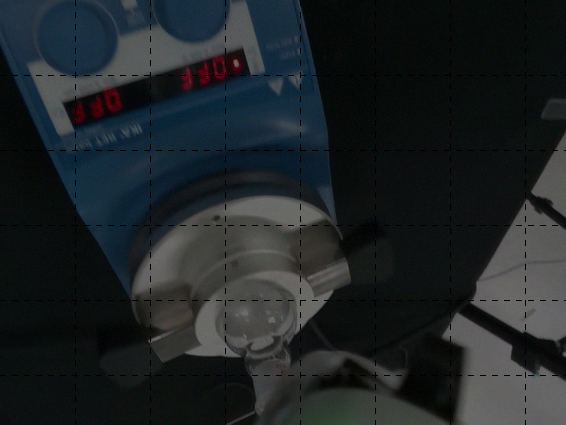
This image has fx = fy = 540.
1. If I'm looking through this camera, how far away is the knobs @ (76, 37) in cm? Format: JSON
{"estimate_cm": 28.7}
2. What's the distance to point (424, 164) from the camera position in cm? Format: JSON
{"estimate_cm": 46.6}
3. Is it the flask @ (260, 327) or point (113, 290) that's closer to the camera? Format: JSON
{"estimate": "flask @ (260, 327)"}
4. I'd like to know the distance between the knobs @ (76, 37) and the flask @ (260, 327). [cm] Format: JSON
{"estimate_cm": 18.5}
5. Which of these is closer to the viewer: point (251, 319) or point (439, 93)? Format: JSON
{"estimate": "point (251, 319)"}
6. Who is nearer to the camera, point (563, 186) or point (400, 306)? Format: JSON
{"estimate": "point (400, 306)"}
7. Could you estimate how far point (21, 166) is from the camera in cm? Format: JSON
{"estimate_cm": 35.0}
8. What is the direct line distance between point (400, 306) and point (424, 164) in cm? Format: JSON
{"estimate_cm": 18.5}
